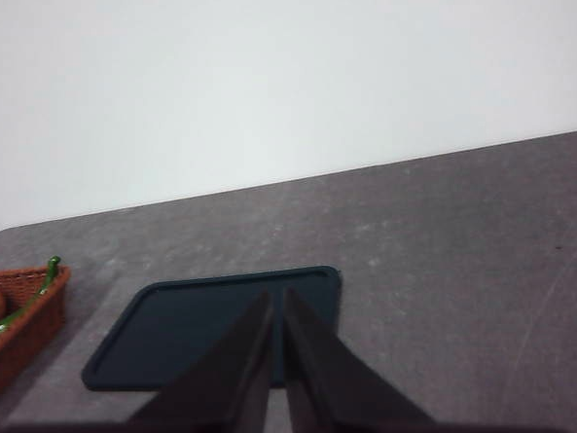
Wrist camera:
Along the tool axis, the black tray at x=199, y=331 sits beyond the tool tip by 11.4 in.
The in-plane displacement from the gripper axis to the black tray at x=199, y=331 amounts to 3.2 in left and 9.3 in down.
